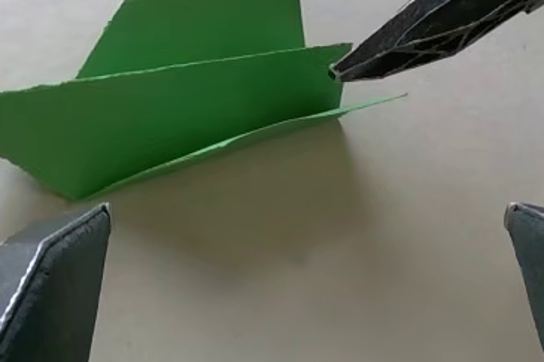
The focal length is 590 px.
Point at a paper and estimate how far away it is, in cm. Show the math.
Pixel: (243, 82)
Endpoints: (118, 10), (169, 171)
Span in the image = √((169 − 118)² + (171 − 10)²) = 169 px
Physical span ≈ 5.8 cm
Depth = focal length × physical span / span in the image = 590 × 5.8 / 169 = 20.2 cm
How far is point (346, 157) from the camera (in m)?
0.22
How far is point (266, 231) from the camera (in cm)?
19.0
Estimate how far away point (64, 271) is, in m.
0.08
